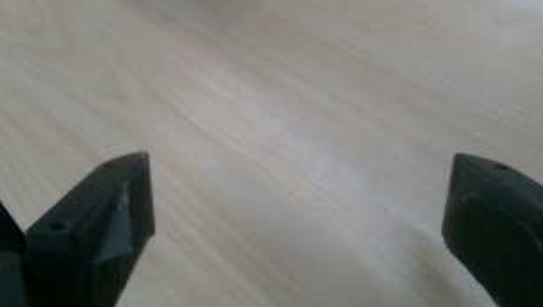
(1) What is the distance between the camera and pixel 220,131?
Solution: 15.2 centimeters from the camera.
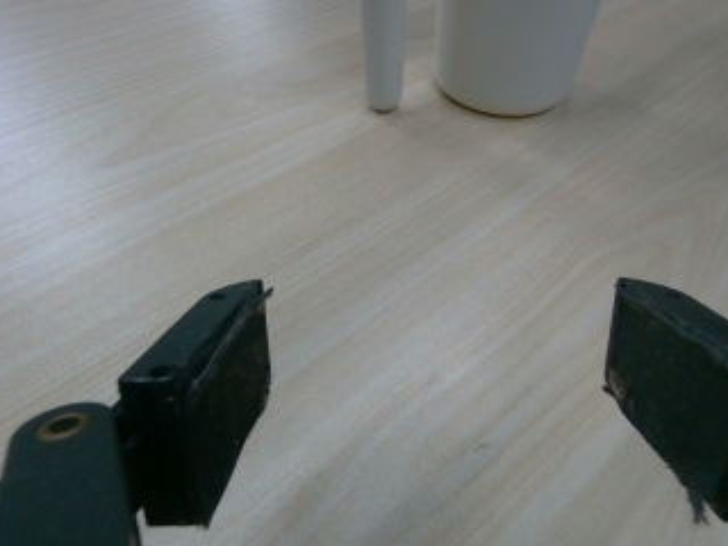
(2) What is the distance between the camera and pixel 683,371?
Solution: 7.3 centimeters from the camera.
